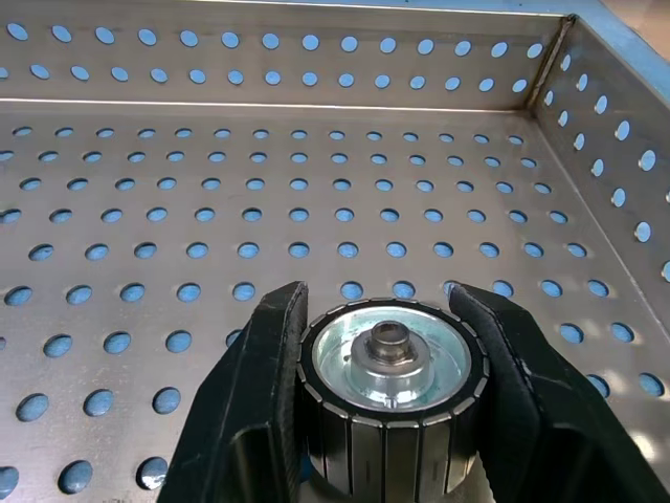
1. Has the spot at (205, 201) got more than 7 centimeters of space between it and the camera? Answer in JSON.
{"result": true}
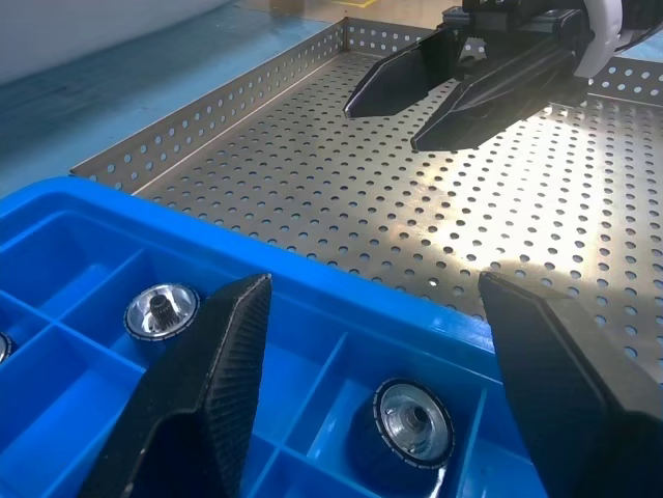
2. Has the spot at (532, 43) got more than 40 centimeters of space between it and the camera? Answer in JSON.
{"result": false}
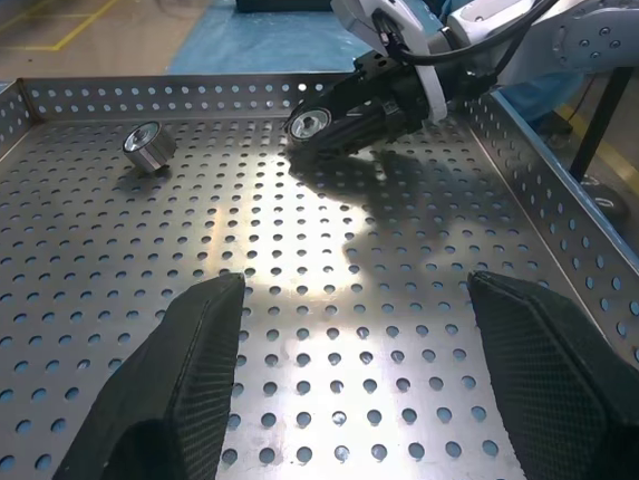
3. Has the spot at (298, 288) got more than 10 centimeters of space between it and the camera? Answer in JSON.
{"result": true}
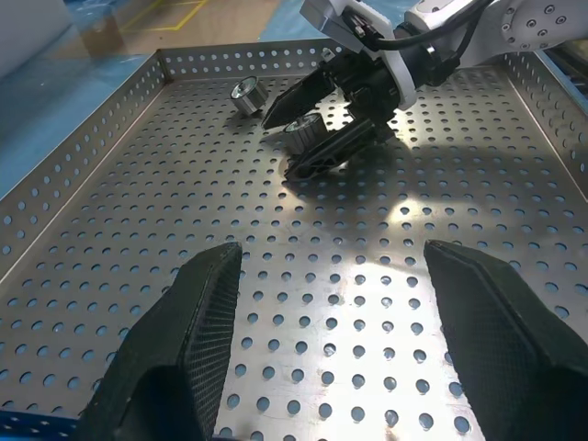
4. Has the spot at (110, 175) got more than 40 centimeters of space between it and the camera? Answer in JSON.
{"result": false}
